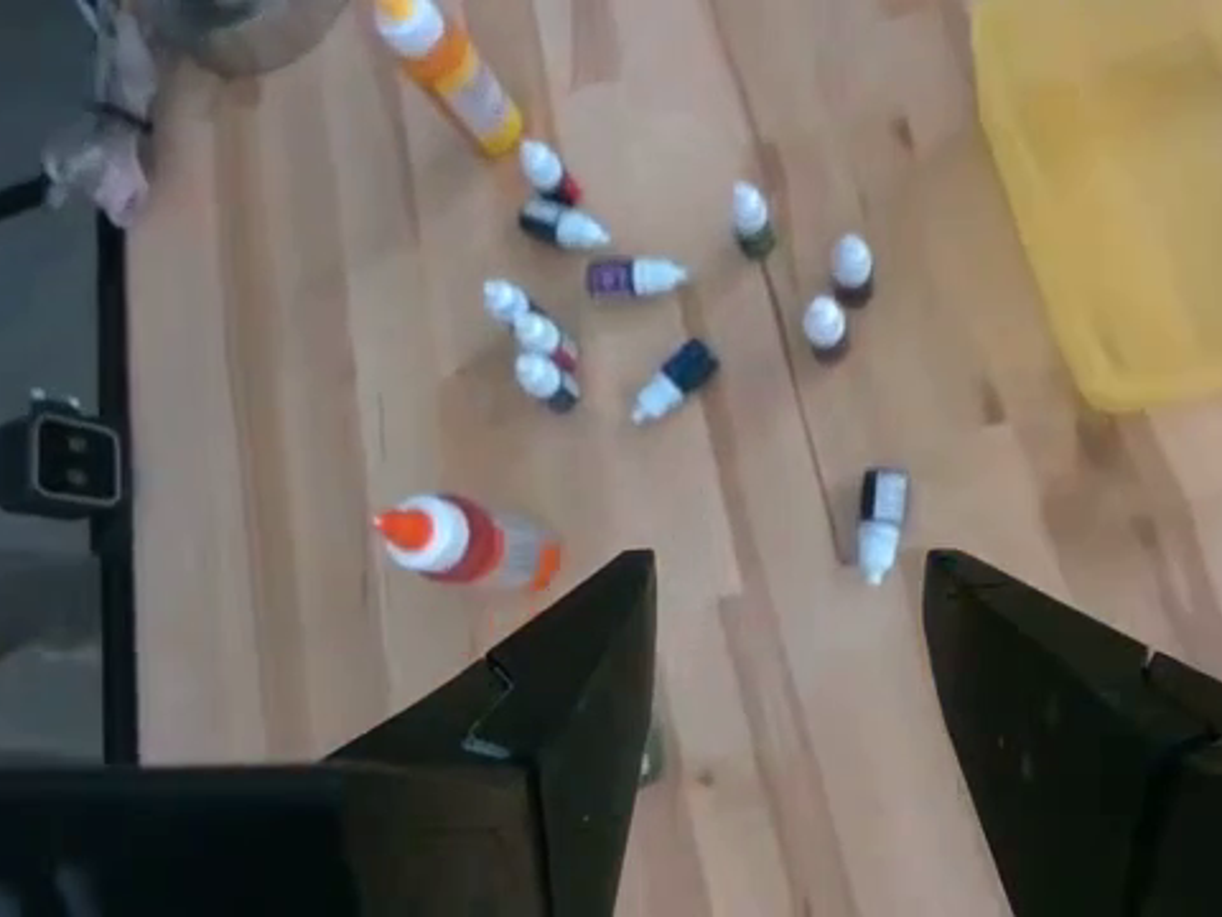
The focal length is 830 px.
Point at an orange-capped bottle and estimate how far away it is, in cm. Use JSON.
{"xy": [459, 543], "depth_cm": 31.0}
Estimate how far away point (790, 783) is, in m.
0.349
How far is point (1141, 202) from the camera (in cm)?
37.6
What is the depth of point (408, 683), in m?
0.393
